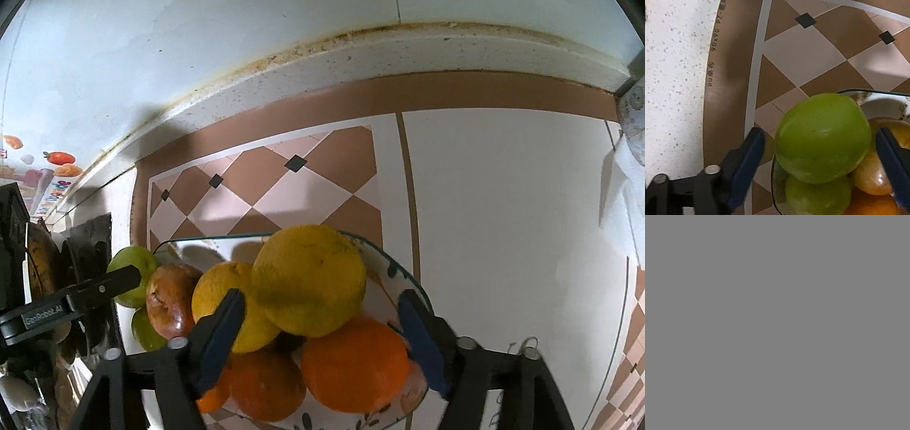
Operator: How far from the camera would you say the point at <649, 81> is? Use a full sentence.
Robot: The camera sees the point at <649, 81> at a depth of 17.3 centimetres.
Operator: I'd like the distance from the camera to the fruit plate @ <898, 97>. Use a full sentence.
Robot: The fruit plate @ <898, 97> lies at roughly 14.7 centimetres from the camera.
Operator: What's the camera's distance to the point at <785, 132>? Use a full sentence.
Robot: Relative to the camera, the point at <785, 132> sits at a depth of 10.9 centimetres.
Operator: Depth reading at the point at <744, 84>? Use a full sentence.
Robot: Along the camera's viewing axis, the point at <744, 84> is 17.2 centimetres out.
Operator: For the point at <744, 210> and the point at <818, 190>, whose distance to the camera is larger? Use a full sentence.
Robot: Of the point at <744, 210> and the point at <818, 190>, the one sitting further away is the point at <744, 210>.
